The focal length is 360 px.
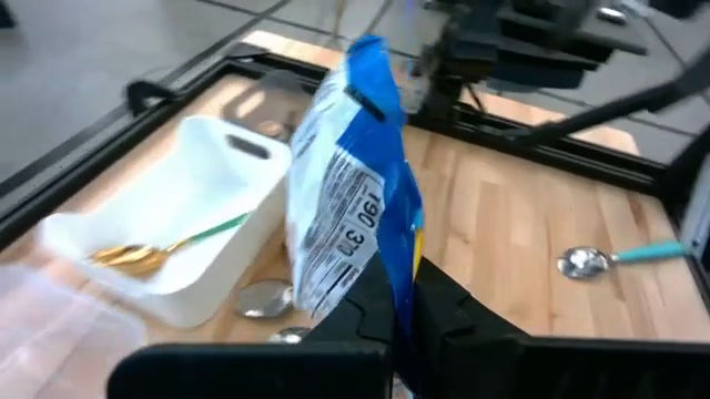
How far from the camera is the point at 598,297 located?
0.40 meters

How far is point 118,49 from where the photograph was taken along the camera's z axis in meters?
2.38

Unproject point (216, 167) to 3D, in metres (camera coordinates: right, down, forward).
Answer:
(-0.172, -0.043, 0.437)

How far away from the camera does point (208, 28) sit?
2746 millimetres

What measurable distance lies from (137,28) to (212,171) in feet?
9.51

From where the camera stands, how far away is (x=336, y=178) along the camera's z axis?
10.2cm

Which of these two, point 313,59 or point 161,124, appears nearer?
point 161,124

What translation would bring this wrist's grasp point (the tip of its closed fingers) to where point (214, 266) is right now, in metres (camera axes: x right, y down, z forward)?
(-0.126, 0.032, 0.179)

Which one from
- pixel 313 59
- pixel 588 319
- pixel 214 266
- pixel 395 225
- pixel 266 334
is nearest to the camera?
pixel 395 225

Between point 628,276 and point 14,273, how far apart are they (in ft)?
2.15

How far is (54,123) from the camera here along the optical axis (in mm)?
1817

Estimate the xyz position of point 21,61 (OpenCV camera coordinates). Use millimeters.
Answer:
(-2012, -846, 2131)

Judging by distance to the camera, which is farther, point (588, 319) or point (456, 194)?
point (456, 194)

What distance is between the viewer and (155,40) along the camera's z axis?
252.6cm

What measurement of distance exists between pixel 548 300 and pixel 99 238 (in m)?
0.46

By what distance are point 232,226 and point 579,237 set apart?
433mm

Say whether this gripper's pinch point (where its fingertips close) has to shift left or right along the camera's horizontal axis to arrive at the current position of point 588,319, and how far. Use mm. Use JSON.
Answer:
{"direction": "right", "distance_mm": 237}

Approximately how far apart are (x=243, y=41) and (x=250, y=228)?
1.600 feet

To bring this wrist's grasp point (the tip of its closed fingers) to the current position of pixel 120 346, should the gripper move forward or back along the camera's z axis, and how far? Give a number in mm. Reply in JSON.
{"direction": "forward", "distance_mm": 192}

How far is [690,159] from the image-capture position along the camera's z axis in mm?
497

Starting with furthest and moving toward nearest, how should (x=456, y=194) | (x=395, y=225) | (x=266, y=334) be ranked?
(x=456, y=194) → (x=266, y=334) → (x=395, y=225)

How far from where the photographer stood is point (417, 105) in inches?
22.97

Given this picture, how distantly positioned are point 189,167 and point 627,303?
0.53m

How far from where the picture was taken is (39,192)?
1.236ft

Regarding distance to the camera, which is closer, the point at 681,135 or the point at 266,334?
the point at 266,334

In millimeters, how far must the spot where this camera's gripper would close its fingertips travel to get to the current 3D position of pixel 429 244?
325

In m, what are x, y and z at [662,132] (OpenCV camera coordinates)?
(1.993, -0.461, 2.323)
